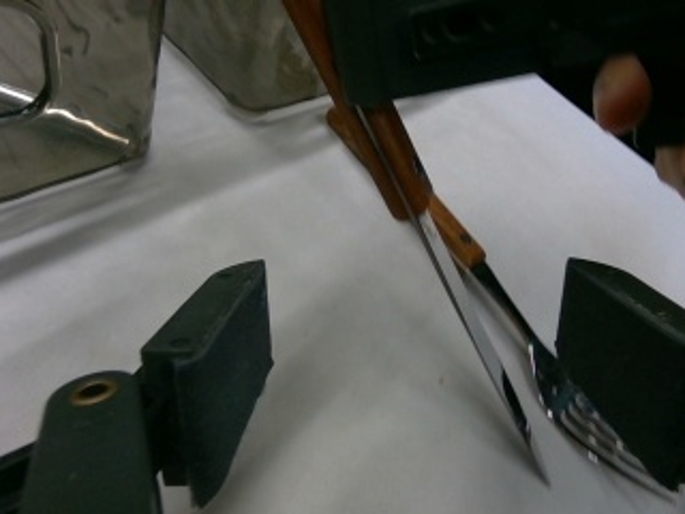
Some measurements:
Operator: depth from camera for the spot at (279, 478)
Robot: 12.5 cm
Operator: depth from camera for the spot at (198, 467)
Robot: 7.1 cm
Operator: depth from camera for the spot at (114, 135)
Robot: 14.9 cm
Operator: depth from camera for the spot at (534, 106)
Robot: 32.5 cm
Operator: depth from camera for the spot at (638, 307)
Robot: 7.4 cm
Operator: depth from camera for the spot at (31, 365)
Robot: 12.0 cm
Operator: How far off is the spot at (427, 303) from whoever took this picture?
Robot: 18.0 cm
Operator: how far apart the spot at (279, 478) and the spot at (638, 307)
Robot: 9.8 cm
